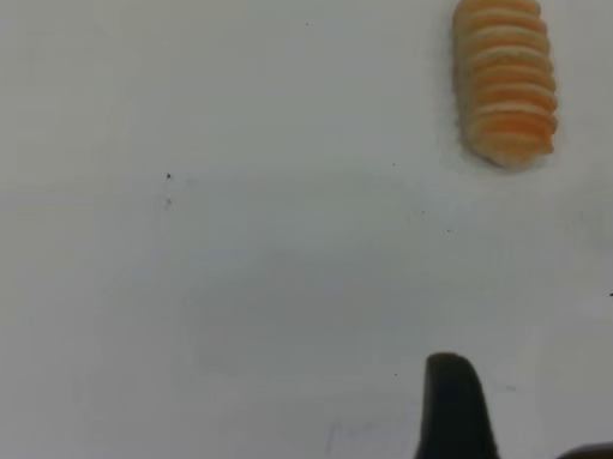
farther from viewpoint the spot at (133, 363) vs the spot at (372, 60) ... The spot at (372, 60)
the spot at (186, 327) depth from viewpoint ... 454 mm
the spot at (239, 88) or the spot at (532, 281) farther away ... The spot at (239, 88)
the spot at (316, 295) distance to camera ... 460 mm
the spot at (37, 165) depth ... 513 mm
